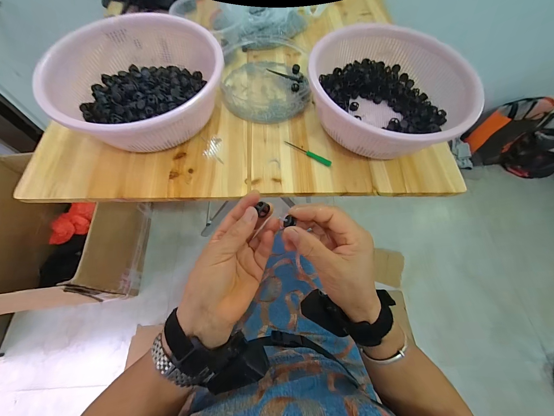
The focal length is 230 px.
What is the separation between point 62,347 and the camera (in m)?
0.938

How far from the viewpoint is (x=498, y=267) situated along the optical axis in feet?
3.936

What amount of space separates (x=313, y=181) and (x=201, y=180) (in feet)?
0.639

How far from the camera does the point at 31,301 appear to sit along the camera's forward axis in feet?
2.957

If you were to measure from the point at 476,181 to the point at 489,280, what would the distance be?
21.05 inches

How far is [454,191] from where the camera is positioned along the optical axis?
1.354ft

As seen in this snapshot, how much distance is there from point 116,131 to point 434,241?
147.9 cm

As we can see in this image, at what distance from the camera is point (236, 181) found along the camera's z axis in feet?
1.326

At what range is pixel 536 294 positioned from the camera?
1.148 meters

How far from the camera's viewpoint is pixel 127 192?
1.273 ft

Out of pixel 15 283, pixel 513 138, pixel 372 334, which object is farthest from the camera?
pixel 513 138

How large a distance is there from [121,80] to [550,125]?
2084 millimetres

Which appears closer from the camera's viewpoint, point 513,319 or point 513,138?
point 513,319

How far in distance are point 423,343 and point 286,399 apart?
114.8cm

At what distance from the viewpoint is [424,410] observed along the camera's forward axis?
0.826 ft

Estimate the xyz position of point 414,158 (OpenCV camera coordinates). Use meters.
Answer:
(0.254, -0.091, 0.431)

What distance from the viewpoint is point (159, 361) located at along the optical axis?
22.0 cm

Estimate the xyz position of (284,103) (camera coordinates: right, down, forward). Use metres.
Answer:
(0.014, -0.212, 0.473)

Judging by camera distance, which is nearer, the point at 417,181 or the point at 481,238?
the point at 417,181

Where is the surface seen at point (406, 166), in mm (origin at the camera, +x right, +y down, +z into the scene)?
(240, -77, 431)

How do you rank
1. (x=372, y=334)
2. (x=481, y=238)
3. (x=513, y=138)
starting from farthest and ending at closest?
(x=513, y=138), (x=481, y=238), (x=372, y=334)

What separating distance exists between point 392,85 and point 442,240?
3.670ft

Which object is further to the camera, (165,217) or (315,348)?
(165,217)
